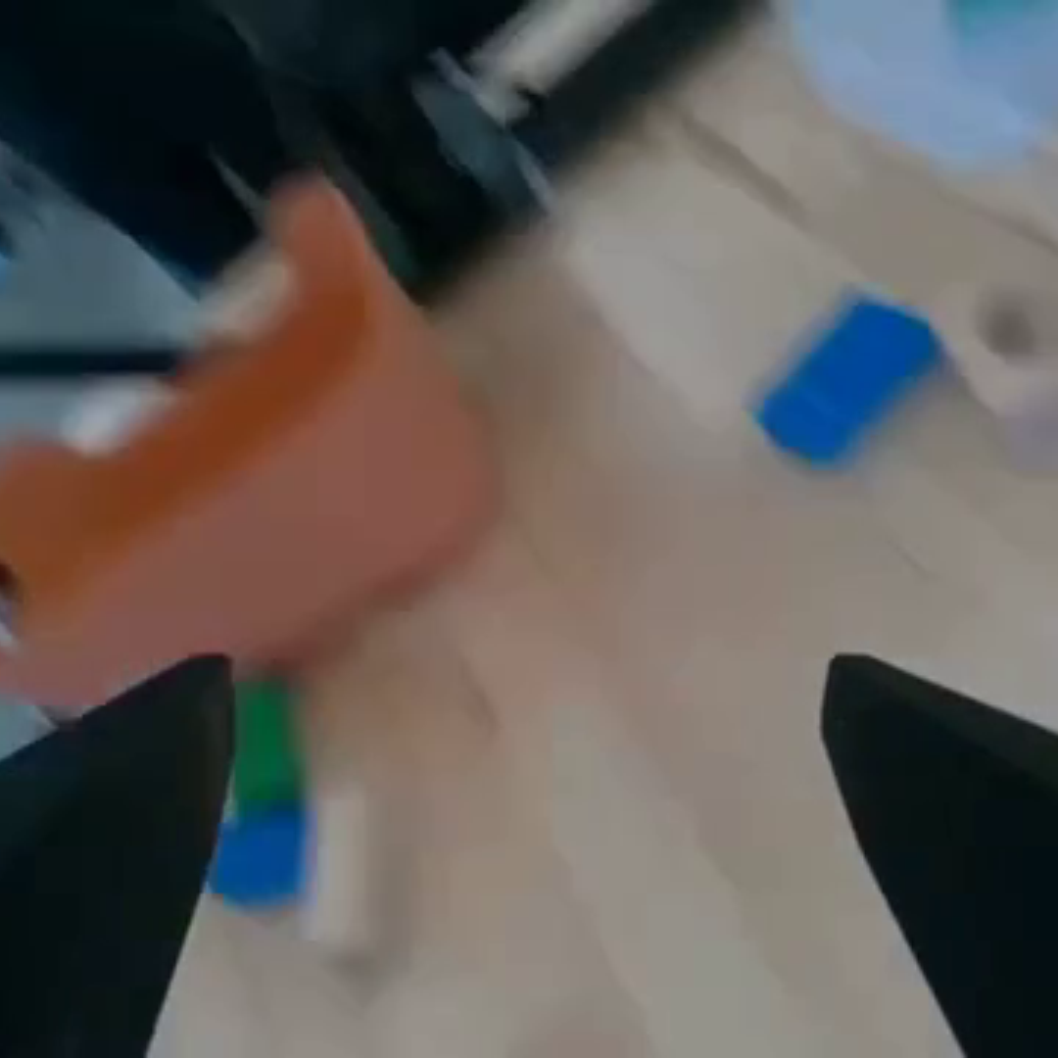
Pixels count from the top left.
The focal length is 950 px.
Operator: In the picture, if the blue block near [874, 354] slid a little to the left, would the sideways gap between the blue block near [874, 354] and the green block near [265, 780] widen?
Robot: no
Operator: Suppose the green block near [265, 780] is to be moved into the blue block near [874, 354]'s column of the photo. Is the needed shift toward the left?
Robot: no
